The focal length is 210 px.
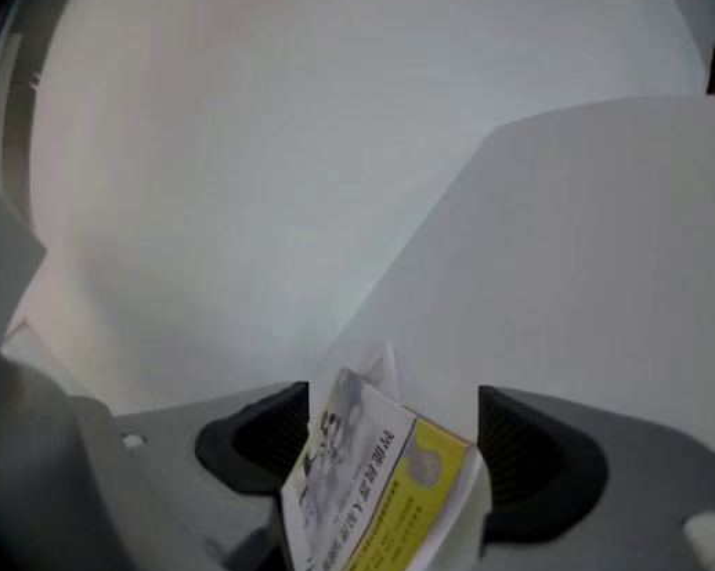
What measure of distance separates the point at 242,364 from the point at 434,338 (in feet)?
1.772

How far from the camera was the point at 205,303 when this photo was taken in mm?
453

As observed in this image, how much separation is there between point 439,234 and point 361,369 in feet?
0.836

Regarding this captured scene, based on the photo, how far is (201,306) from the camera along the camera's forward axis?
45.7 cm

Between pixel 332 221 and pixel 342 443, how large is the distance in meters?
0.357

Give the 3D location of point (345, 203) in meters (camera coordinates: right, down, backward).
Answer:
(-0.023, -0.141, -0.348)

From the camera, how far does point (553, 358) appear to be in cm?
9.6

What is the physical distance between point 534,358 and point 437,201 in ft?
1.026

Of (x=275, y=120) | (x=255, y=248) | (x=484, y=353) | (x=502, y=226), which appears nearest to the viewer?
(x=484, y=353)

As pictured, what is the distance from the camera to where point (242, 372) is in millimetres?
549

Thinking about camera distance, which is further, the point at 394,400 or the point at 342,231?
the point at 342,231

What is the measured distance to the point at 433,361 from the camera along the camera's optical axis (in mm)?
202

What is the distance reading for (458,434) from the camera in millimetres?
133

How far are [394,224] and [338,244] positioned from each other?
110 mm

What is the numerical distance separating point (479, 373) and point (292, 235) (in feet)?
1.180

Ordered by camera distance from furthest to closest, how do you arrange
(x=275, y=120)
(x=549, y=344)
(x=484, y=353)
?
(x=275, y=120)
(x=484, y=353)
(x=549, y=344)

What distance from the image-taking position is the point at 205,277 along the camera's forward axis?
422 mm

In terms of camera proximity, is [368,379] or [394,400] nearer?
[394,400]

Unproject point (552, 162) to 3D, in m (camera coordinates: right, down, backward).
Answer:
(0.212, -0.141, -0.153)

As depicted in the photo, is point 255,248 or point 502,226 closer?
point 502,226

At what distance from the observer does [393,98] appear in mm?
260

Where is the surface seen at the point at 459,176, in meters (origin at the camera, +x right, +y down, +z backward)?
(0.181, -0.201, -0.325)

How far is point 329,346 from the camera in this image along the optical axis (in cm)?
50.1
